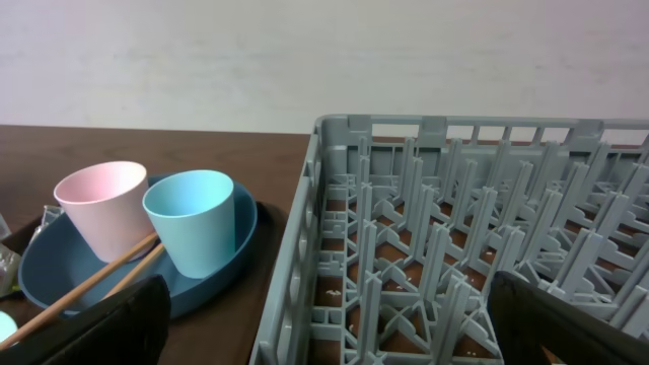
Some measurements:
Input: How much do the fingers need to go left or right to get in line with the light blue cup? Answer in a sentence.
Output: I'd say 13.0cm left.
